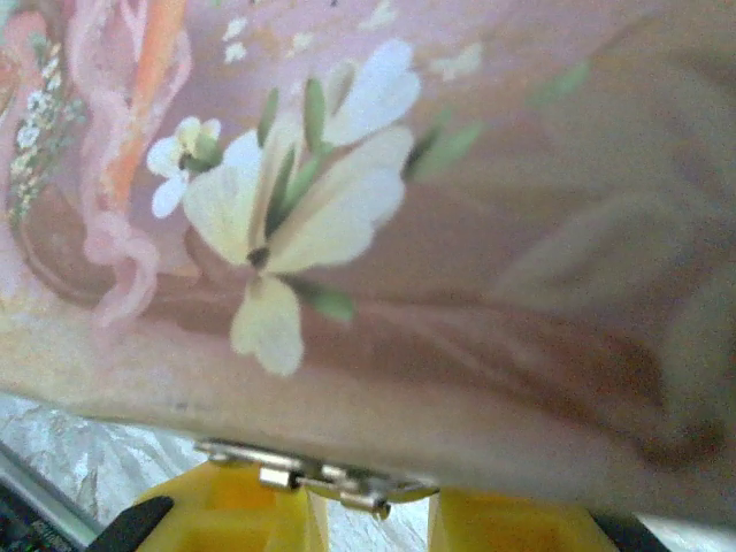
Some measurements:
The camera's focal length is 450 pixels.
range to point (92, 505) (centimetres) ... 31.7
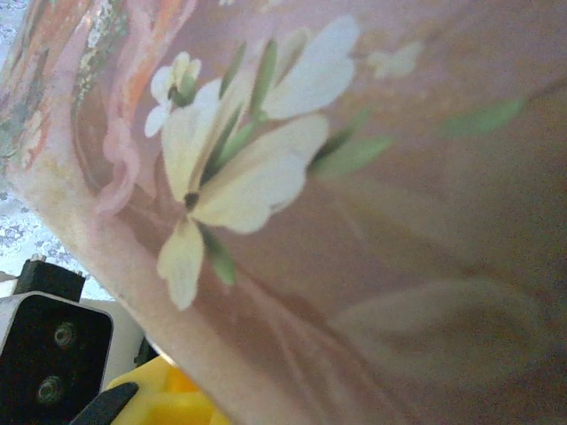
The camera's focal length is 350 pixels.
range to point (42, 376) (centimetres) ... 11.9
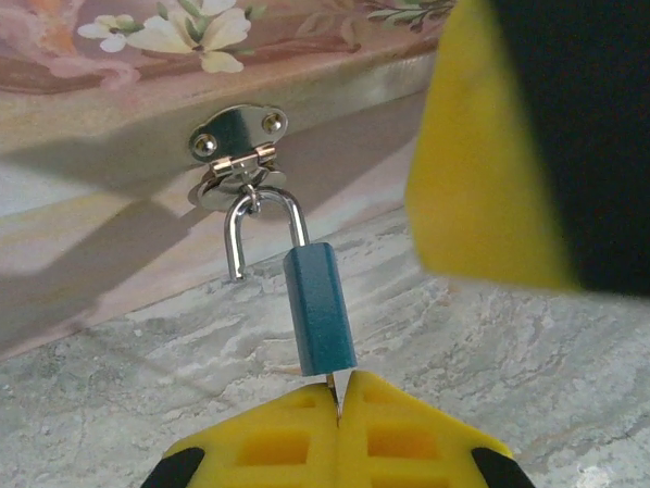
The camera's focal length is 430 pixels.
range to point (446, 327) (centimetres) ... 15.7
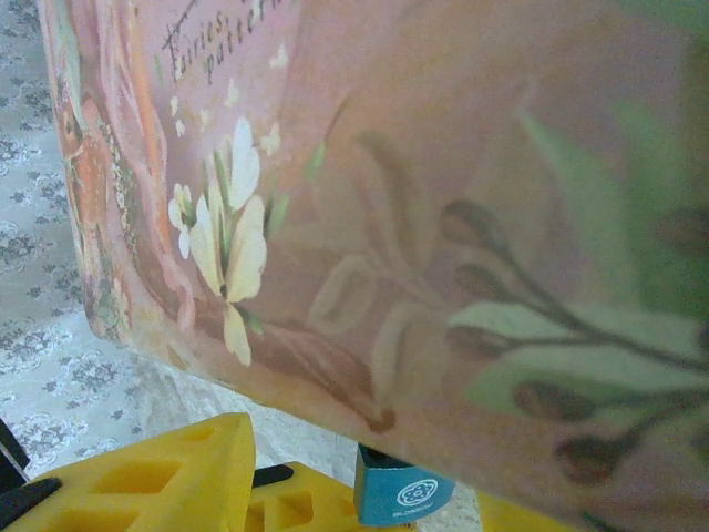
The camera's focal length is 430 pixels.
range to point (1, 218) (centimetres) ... 50.5
